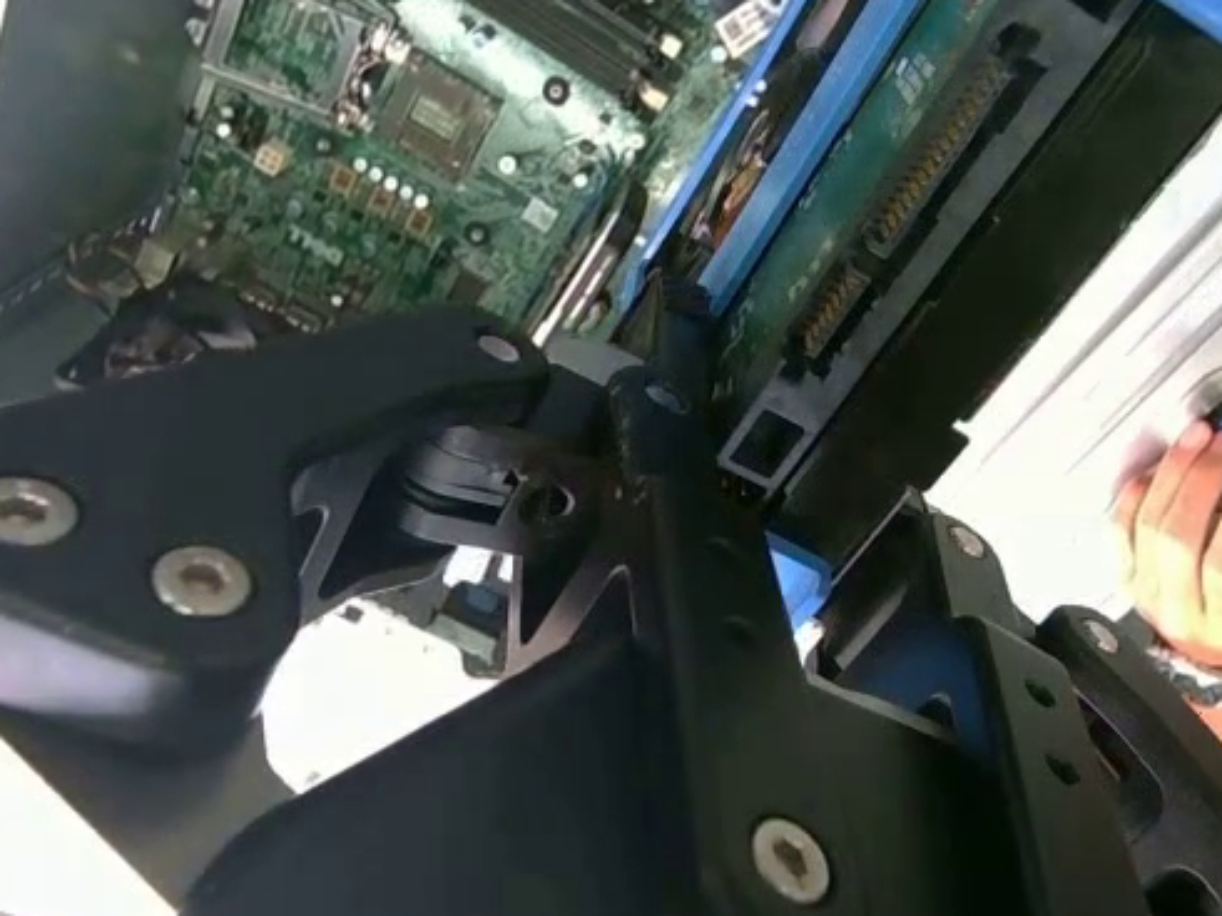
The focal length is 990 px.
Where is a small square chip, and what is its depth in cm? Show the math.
Pixel: (439, 118)
Edges: (393, 92), (481, 143)
Size in pixels = √((481 − 393)² + (143 − 92)²) = 102 px
True size ≈ 4.1 cm
Distance from the camera = focal length × true size / size in pixels = 990 × 4.1 / 102 = 39.8 cm
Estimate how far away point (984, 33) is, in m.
0.10
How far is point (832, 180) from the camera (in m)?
0.13
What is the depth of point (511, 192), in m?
0.43
